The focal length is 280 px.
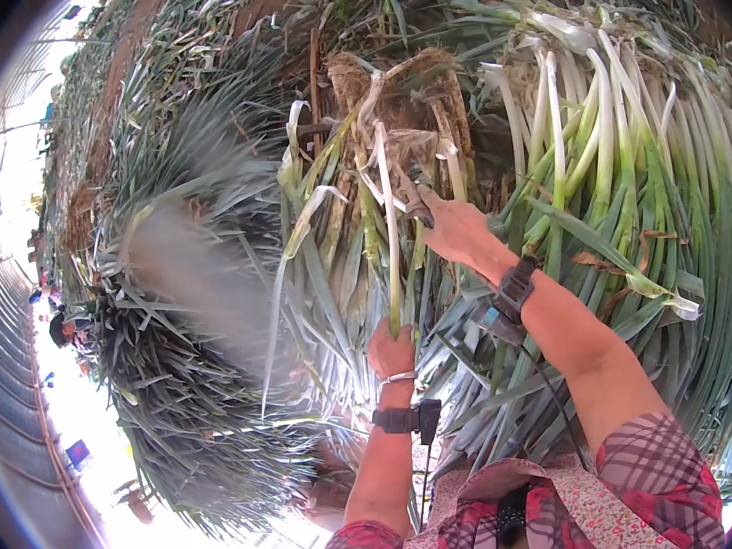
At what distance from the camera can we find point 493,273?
294mm

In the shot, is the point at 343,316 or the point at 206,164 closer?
the point at 343,316

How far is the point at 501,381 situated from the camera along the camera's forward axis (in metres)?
0.382

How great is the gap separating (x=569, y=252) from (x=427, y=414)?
1.059 ft

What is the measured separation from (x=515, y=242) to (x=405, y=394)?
0.279m

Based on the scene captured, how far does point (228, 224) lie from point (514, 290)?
0.814 m

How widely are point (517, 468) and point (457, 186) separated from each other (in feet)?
1.591

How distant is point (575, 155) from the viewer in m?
0.347

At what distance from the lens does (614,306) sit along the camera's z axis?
0.290 m

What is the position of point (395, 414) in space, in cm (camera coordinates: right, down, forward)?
(3.8, 19.3, 35.4)

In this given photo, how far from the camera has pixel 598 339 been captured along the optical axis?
0.671ft

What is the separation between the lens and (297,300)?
61.2 cm

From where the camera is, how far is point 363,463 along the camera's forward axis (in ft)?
1.052

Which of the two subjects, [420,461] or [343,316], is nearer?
[343,316]

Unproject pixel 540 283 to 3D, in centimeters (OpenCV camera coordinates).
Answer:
(18.5, 0.9, 25.8)

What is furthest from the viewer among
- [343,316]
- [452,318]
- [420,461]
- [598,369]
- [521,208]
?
[420,461]

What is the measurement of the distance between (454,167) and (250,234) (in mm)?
641

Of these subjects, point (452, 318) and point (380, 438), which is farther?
point (452, 318)

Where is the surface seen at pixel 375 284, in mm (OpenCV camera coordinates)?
(20, 22, 593)

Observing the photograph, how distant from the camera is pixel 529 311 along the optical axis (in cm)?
26.6

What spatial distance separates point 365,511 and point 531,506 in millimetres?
199

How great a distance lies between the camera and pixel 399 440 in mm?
336

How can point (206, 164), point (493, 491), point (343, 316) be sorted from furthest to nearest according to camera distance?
1. point (206, 164)
2. point (343, 316)
3. point (493, 491)
